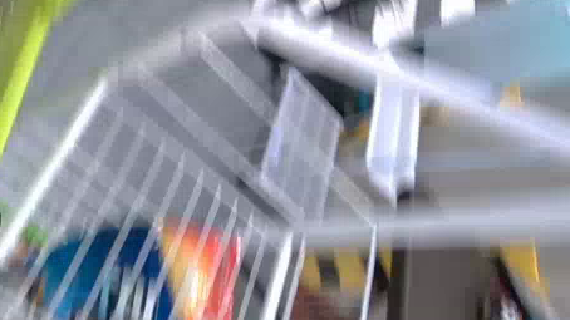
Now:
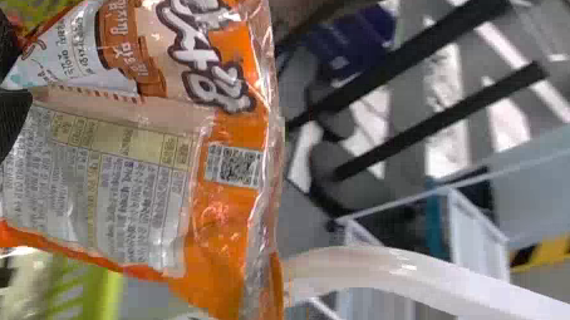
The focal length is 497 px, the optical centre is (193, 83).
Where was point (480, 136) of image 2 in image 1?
[428, 11]
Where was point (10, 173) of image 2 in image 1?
out of view
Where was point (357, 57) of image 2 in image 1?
out of view
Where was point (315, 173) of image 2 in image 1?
hidden
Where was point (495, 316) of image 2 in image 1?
[328, 53]
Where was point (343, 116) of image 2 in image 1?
out of view
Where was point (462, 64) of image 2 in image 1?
out of view
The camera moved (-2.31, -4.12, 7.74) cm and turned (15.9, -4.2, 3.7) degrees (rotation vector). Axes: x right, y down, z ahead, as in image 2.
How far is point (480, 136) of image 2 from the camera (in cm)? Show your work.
In image 1: (428, 11)
Lens distortion: small
Without the rotation = (428, 11) rotated by (-15.9, 4.2, -3.7) degrees = (472, 133)
Shift in x = 472 - 480 = -8 px, too small to triangulate
Depth by eye ≈ 336.0 cm
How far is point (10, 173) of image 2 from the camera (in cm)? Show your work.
In image 1: out of view, so can't triangulate
Depth by eye ≈ 18.6 cm
